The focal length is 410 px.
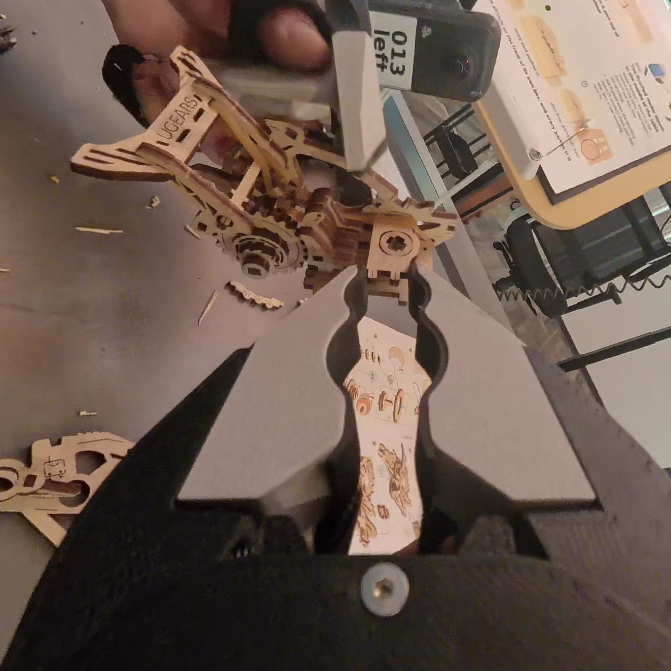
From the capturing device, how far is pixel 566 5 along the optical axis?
14.46 inches

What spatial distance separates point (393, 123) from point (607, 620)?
2.289 ft

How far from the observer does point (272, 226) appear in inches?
5.60

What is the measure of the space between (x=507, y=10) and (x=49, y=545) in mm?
519

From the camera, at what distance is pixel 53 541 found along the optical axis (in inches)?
6.55

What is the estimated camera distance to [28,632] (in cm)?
5.7

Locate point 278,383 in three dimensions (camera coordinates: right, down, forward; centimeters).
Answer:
(-1.0, 0.9, 8.7)

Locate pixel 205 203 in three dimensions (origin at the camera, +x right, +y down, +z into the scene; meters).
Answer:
(-0.040, -0.044, 0.136)

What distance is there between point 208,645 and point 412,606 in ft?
0.075

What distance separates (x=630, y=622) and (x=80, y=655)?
6.2 centimetres

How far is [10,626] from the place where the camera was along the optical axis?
0.156 metres

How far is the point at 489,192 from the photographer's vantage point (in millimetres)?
2419

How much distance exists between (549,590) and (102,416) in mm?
193

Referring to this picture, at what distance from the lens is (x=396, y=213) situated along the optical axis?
14.9 centimetres

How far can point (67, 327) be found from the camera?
199 millimetres

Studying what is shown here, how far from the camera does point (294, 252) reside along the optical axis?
0.149m

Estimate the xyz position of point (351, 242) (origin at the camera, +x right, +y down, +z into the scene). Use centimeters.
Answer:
(0.7, -3.6, 14.9)
